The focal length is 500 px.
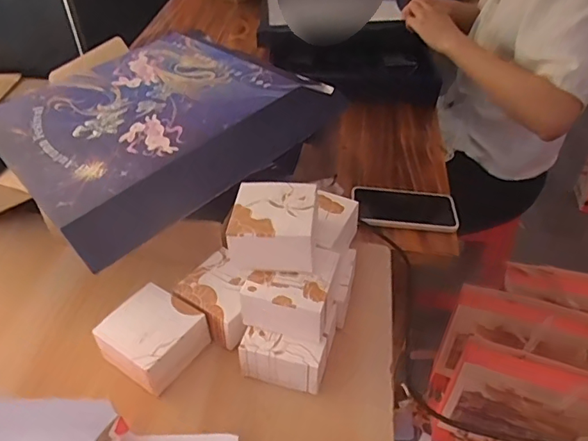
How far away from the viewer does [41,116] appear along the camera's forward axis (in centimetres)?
73.1

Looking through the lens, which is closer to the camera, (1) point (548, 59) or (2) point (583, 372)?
(1) point (548, 59)

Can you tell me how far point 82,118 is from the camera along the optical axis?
721 millimetres

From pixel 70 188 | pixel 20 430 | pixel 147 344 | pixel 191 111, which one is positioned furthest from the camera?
pixel 191 111

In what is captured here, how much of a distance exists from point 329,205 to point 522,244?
143.0 centimetres

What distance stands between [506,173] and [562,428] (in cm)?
52.2

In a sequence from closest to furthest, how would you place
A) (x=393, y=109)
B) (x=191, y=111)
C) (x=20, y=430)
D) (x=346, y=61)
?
(x=20, y=430)
(x=191, y=111)
(x=393, y=109)
(x=346, y=61)

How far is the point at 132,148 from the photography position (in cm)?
64.2

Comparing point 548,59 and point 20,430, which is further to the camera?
point 548,59

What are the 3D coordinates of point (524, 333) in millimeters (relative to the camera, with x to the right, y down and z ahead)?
(488, 240, 1067)

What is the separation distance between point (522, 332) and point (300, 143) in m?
0.701

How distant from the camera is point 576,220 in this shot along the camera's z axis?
1.698 meters

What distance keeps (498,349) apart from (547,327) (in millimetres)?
118

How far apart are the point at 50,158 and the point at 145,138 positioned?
0.407 feet

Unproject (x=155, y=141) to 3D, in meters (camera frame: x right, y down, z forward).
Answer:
(-0.178, -0.102, 0.648)

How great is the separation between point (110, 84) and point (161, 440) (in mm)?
547

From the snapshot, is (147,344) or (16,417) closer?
(16,417)

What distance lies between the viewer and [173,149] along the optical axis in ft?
2.052

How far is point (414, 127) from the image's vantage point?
971 millimetres

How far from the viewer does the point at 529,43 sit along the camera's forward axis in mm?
750

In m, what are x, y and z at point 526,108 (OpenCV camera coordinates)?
(0.355, -0.171, 0.769)

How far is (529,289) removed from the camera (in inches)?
44.47

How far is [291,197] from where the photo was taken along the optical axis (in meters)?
0.531
